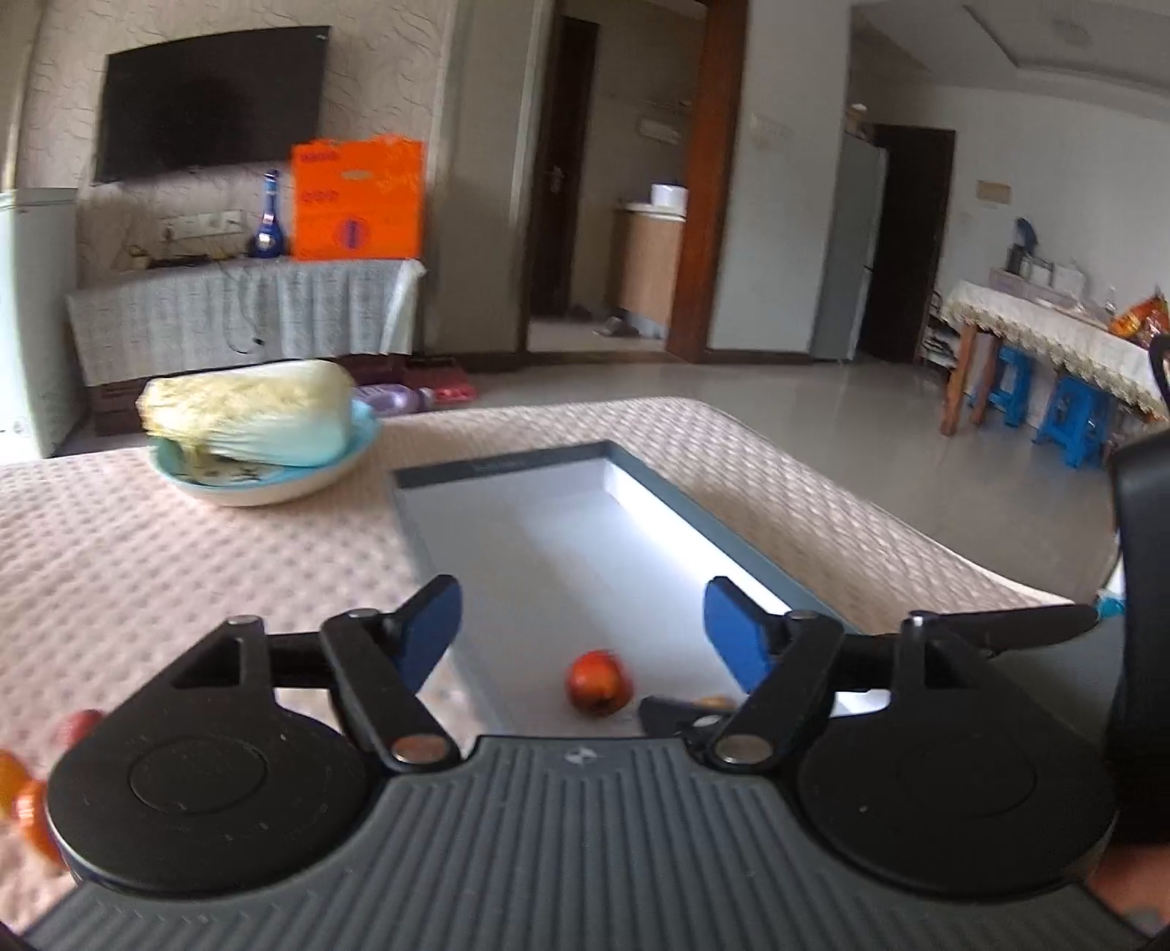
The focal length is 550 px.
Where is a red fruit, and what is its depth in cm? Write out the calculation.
Location: (599, 688)
Opposite edges: (569, 700), (624, 669)
Span in pixels = √((624 - 569)² + (700 - 669)²) = 63 px
Real span ≈ 2.7 cm
Distance = focal length · real span / span in pixels = 550 · 2.7 / 63 = 23.6 cm
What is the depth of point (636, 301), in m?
3.356
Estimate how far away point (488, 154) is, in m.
1.865
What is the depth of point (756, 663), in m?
0.110
